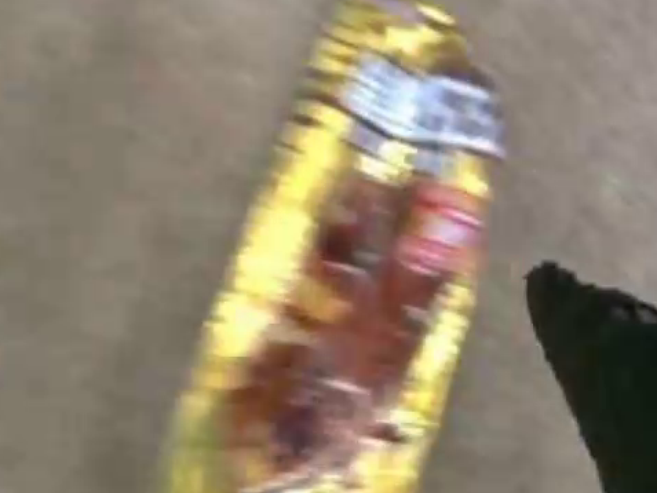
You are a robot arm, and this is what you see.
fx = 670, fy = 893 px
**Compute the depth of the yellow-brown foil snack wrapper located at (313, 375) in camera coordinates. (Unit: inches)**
roughly 7.7 inches

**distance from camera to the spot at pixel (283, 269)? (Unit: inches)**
roughly 7.8 inches

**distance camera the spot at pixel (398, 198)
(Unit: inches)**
roughly 8.3 inches

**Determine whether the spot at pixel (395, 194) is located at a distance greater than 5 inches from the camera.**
yes

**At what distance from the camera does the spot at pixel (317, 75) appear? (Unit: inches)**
roughly 8.7 inches

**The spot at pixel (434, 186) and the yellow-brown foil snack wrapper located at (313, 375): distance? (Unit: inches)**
roughly 2.4 inches

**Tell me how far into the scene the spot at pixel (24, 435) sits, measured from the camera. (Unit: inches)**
roughly 7.3 inches

